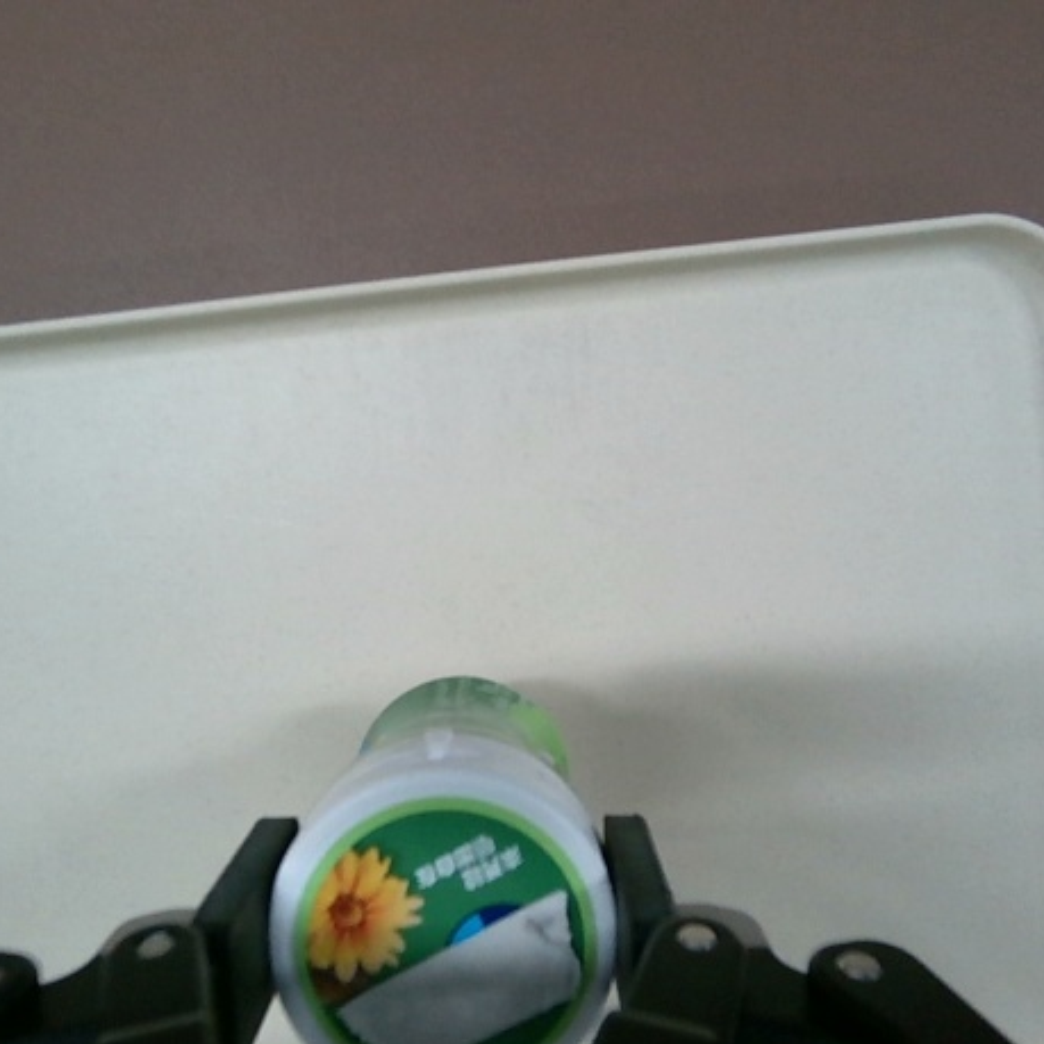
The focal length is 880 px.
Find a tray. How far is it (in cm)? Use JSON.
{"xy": [767, 506], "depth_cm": 26.2}
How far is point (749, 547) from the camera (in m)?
0.262
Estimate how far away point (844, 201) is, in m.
0.265
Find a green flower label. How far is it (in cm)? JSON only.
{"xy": [444, 926], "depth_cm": 13.2}
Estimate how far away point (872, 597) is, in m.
0.263
